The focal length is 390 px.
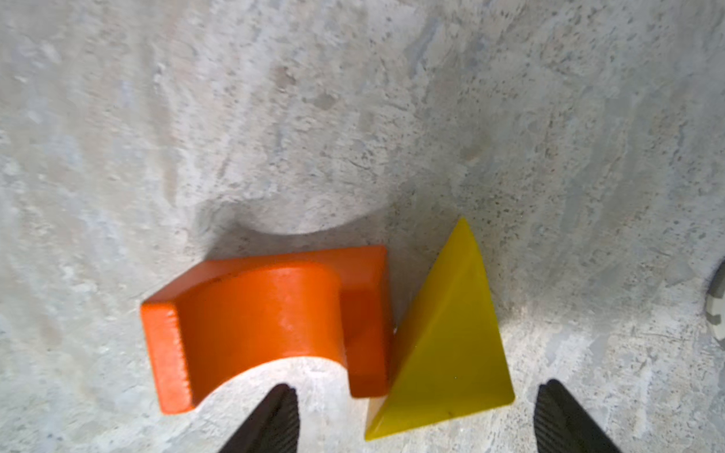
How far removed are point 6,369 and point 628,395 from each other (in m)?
0.209

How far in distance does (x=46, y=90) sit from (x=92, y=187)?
0.029 meters

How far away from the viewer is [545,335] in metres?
0.127

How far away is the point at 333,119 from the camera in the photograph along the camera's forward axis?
0.115m

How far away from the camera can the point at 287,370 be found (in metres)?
0.139

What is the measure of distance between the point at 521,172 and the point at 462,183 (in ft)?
0.060

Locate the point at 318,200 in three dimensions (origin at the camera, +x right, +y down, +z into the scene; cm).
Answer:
(-1.3, -0.8, 12.2)

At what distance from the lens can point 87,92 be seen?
12.1cm

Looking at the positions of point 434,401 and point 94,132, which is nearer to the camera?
point 434,401

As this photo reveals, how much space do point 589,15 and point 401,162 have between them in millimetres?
67

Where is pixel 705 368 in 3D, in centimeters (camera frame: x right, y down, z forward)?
(11.6, 4.5, 12.4)

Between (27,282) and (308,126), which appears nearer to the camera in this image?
(308,126)

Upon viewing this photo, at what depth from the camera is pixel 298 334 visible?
114mm

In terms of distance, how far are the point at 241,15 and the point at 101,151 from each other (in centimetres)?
5.8

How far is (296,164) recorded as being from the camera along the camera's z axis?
120mm

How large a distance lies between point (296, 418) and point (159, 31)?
0.352 ft

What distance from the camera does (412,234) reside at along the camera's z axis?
0.122 m

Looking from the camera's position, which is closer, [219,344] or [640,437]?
[219,344]

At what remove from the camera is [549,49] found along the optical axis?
0.341 ft

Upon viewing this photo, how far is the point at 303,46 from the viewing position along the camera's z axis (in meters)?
0.111

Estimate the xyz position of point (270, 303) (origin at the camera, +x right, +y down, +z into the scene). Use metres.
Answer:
(-0.024, 0.019, 0.113)
